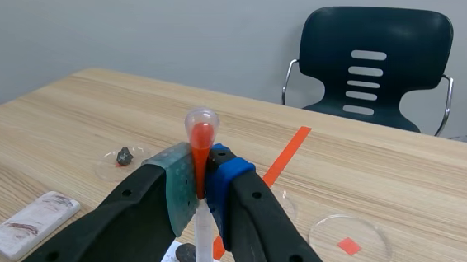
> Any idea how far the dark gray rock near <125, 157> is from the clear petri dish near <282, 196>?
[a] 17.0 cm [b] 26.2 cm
b
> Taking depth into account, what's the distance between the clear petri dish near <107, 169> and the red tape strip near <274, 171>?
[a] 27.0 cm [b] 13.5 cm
a
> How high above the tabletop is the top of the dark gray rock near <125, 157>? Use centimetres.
1.8 cm.
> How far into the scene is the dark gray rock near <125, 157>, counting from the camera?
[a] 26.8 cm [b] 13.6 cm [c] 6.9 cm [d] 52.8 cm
d
